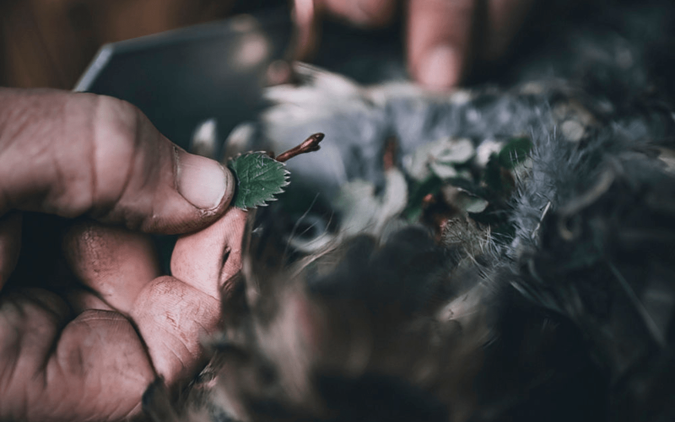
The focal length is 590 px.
the green leaf at pixel x=257, y=179 camera range: 11 centimeters
the green leaf at pixel x=257, y=179 physical width: 1 centimeter
